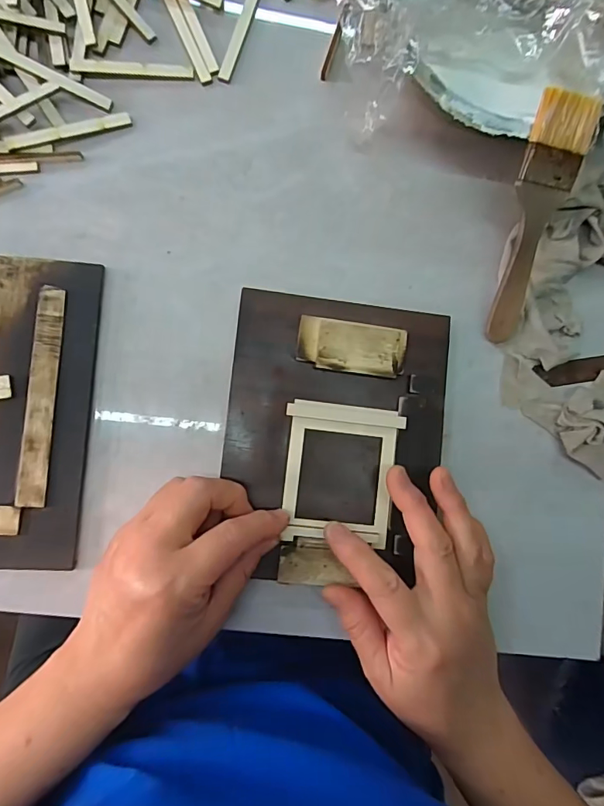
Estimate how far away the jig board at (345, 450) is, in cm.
30.4
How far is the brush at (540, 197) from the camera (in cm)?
29.7
